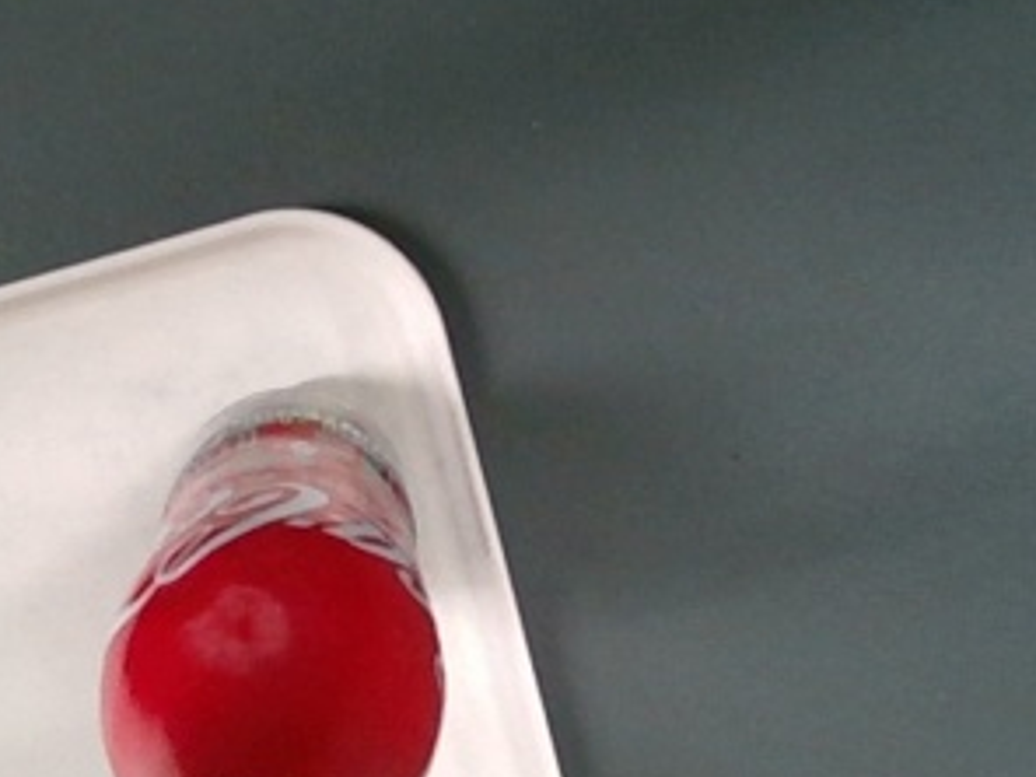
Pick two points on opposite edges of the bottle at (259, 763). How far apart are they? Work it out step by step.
Actual span ≈ 4.2 cm
Endpoints: (113, 763), (428, 763)
Span in the image = 428 - 113 = 315 px
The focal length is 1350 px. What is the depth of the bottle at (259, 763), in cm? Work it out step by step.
Distance = focal length * actual span / span in the image = 1350 * 4.2 / 315 = 18.0 cm
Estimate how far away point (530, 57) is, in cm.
29.1
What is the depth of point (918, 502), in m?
0.304
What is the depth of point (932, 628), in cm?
30.9
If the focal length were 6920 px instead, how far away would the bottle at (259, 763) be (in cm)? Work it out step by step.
Distance = focal length * actual span / span in the image = 6920 * 4.2 / 315 = 92.3 cm
